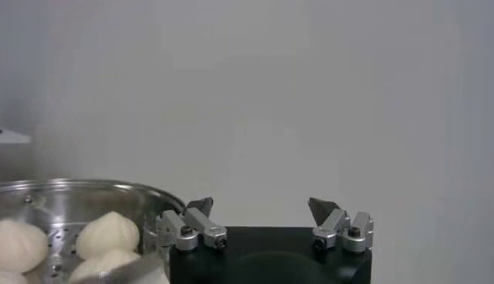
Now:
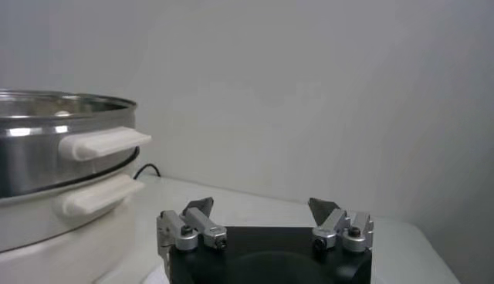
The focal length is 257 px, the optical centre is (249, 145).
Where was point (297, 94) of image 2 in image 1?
[405, 216]
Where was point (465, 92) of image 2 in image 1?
out of view
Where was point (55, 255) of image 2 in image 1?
out of view
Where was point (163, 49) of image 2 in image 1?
[241, 135]
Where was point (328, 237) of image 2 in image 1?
on the gripper
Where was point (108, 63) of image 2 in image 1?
[186, 141]
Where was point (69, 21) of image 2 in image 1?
[161, 98]
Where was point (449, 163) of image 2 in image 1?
out of view
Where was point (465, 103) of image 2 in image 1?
out of view
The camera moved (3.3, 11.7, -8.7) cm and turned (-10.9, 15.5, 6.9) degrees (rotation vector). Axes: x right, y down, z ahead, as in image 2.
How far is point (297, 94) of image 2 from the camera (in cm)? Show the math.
Match in image 1: (405, 216)
Lens distortion: small
Corrected for the turn = (405, 216) rotated by (10.9, -15.5, -6.9) degrees = (322, 148)
Shift in y = 148 - 94 = 54 px
Pixels from centre = 148 - 145 = 3 px
Depth = (focal length * move down - pixels from centre * move ahead) / shift = (257 * 11.7 - 3 * (-8.7)) / 54 = (3006.9 - (-26.1)) / 54 = 3033 / 54 = 56.2 cm
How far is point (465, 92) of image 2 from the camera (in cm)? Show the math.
Match in image 1: out of view, so can't triangulate
Depth by eye ~ 47.9 cm
